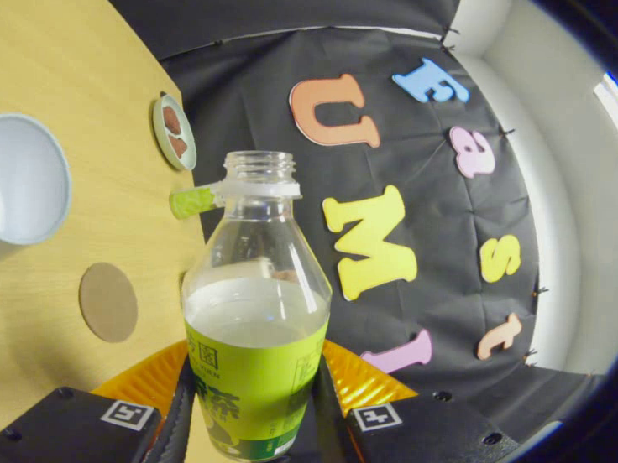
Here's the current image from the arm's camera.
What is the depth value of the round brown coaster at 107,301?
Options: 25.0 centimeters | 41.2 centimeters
25.0 centimeters
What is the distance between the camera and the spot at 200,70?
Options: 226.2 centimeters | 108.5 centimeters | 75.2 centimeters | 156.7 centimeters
75.2 centimeters
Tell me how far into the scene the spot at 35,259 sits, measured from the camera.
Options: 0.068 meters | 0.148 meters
0.148 meters
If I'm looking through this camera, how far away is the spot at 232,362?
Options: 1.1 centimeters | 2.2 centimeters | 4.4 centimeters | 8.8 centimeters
8.8 centimeters
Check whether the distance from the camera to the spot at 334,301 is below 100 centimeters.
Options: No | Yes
Yes
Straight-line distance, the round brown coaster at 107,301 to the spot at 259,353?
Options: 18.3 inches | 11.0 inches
11.0 inches
